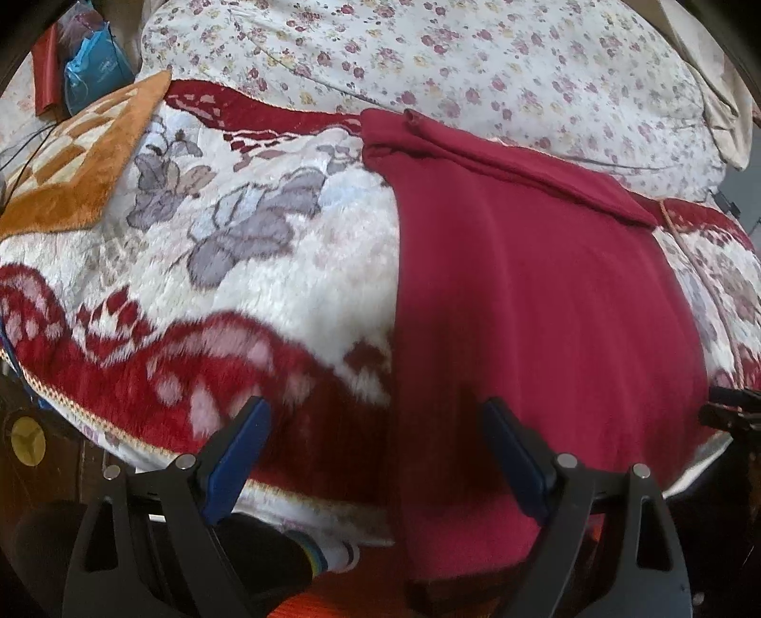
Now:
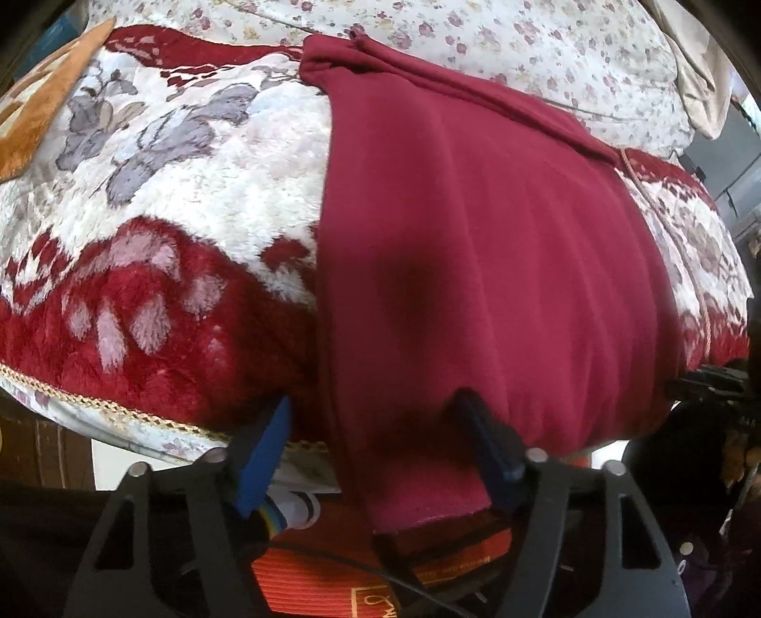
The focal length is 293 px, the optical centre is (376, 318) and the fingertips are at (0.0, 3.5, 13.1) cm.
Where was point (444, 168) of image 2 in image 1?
[498, 274]
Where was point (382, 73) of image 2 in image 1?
[439, 160]
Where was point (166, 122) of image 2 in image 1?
[239, 202]
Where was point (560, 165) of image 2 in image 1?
[601, 245]
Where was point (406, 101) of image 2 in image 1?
[464, 196]
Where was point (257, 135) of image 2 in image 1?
[333, 235]
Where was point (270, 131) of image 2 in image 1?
[344, 230]
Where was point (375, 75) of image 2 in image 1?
[432, 162]
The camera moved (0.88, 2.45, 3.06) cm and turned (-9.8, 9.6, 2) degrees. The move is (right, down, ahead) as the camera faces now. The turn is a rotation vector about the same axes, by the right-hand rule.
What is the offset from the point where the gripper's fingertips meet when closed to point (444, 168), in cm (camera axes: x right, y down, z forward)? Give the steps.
Match in image 1: (498, 274)
Lens distortion: too large to triangulate
Depth: about 15.0 cm
Right of the camera: about 3.9 cm
Down from the camera: about -8.7 cm
Offset = (right, down, depth) - fingertips = (3.9, -8.7, 15.0) - (0.0, 3.5, 13.1) = (3.9, -12.2, 1.9) cm
Would the fingertips close on that exact spot? no
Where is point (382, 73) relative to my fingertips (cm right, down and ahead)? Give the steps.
Match in image 1: (439, 160)
Lens distortion: too large to triangulate
Depth: about 19.2 cm
Right of the camera: about 0.5 cm
Down from the camera: about -21.7 cm
Offset = (right, down, depth) - fingertips = (0.5, -21.7, 19.2) - (0.0, 3.5, 13.1) = (0.5, -25.2, 6.1) cm
Would the fingertips close on that exact spot? no
